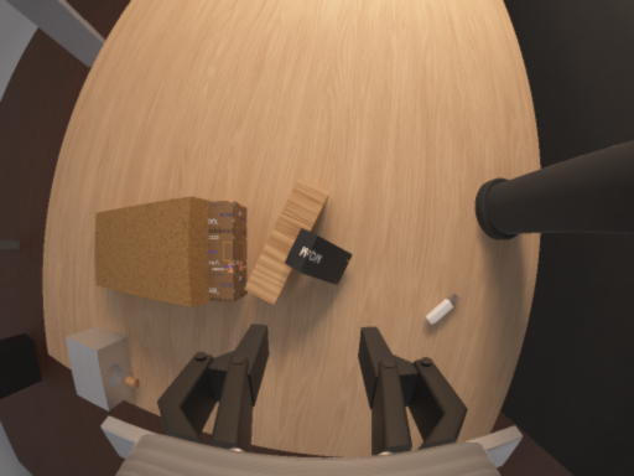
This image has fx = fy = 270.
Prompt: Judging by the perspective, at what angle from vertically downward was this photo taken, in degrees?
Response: 2

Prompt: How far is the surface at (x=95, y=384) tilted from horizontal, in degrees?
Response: 1

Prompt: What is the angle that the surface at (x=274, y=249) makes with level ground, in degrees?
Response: 0

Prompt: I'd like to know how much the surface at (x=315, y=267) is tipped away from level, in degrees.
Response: 49

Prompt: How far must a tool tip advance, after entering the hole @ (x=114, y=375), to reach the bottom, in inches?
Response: 0.4

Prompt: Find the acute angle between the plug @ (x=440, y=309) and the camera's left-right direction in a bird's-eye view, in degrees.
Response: 37

